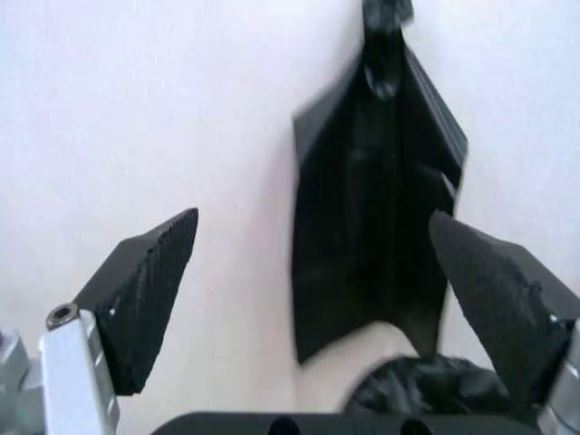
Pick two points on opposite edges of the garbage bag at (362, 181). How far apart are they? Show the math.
True span ≈ 20.6 cm
Edges: (299, 180), (458, 183)
Apparent span = √((458 - 299)² + (183 - 180)²) = 159 px
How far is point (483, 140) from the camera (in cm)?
47.7
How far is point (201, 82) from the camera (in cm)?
41.0
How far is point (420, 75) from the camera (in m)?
0.399
